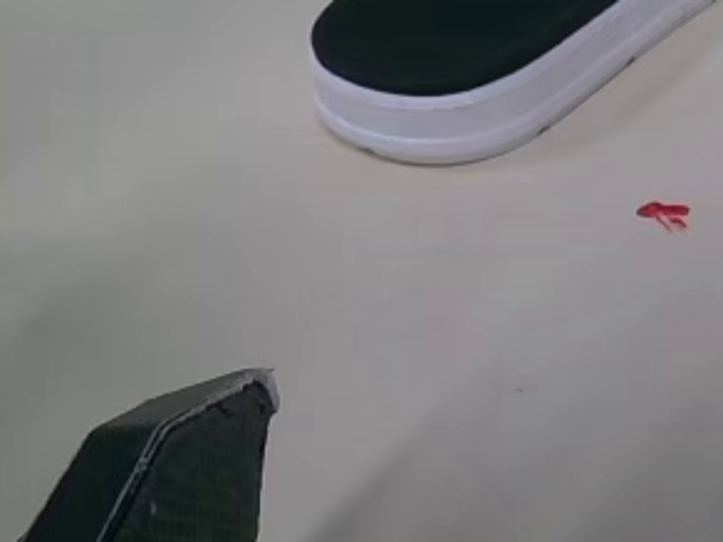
the point at <434, 444> distance from viewpoint: 19.0 centimetres
the point at <588, 273> camera distance: 21.8 centimetres
measured depth of the point at <394, 115>: 25.8 centimetres
depth to the point at <605, 216>: 23.2 centimetres
the point at <674, 372> camera depth: 18.9 centimetres
real distance the point at <479, 77> to the point at <605, 216>: 5.3 centimetres
